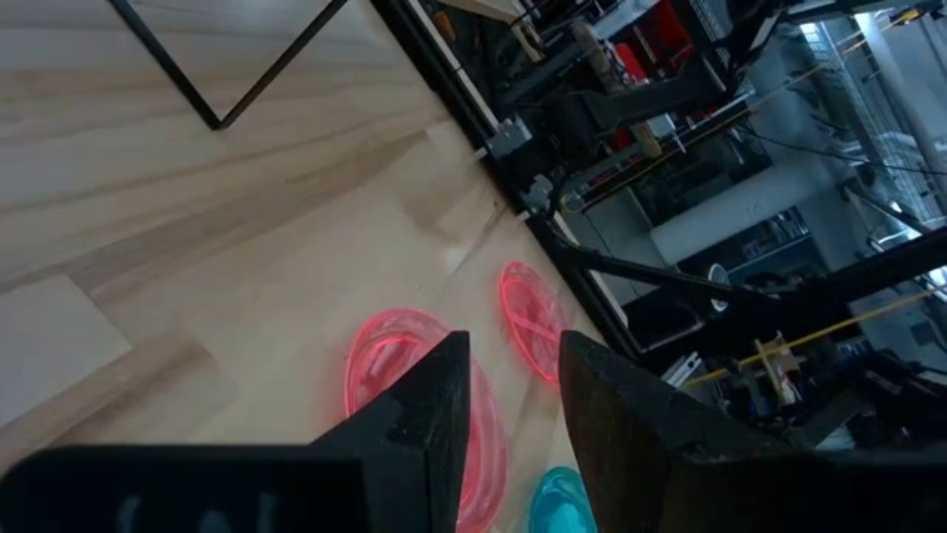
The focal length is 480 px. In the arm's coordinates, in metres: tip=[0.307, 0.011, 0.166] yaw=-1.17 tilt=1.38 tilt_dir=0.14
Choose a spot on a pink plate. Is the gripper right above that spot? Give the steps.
Pink plate: pixel (403, 332)
Going straight down, the gripper lands: below the picture
Gap right in the picture ≈ 0.100 m
Gap up in the picture ≈ 0.179 m
Picture right, in the arm's axes = (cos(yaw), sin(yaw)) = (cos(-1.17), sin(-1.17)) = (0.390, -0.921)
Picture up, in the arm's axes = (-sin(yaw), cos(yaw)) = (0.921, 0.390)
Move = gap right * picture right + gap up * picture up = 0.100 * (0.390, -0.921) + 0.179 * (0.921, 0.390) = (0.204, -0.022) m
Goal = tip + move = (0.307, 0.011) + (0.204, -0.022) = (0.511, -0.011) m
Length of the move = sqrt(0.204^2 + (-0.022)^2) = 0.205 m
Lined up (within 0.02 m)? 0.205 >= 0.02, so no
